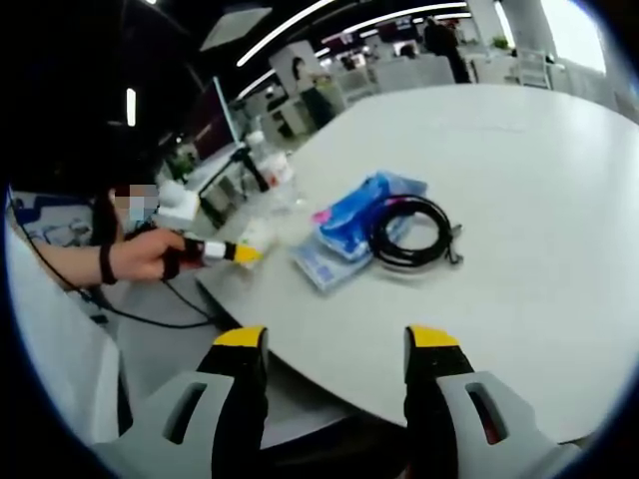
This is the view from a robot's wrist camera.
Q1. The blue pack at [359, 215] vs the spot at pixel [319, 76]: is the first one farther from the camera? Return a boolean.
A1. false

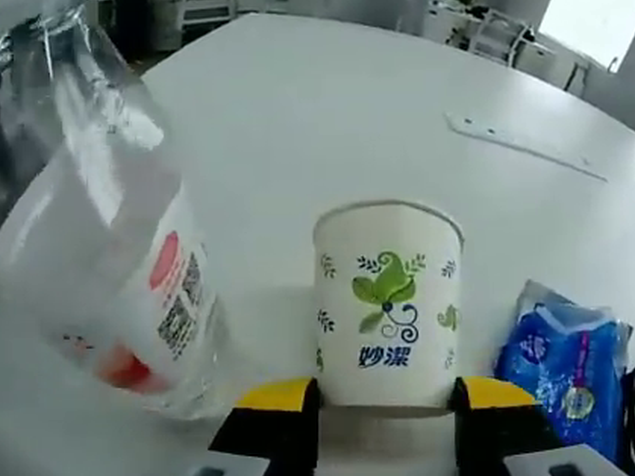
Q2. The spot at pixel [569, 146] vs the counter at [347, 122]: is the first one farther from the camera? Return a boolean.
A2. true

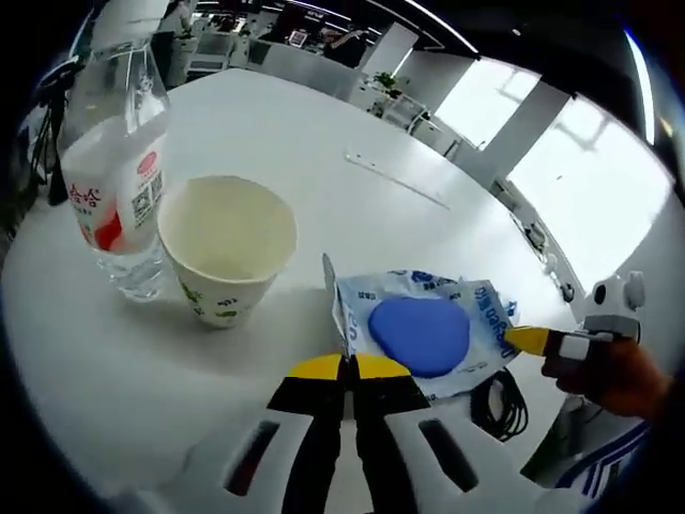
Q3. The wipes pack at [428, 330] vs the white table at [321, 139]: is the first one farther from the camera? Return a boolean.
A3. false

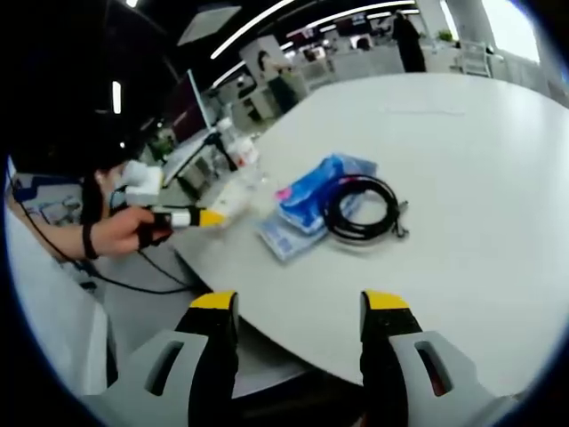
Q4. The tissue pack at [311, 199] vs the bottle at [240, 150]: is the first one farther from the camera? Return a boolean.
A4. false

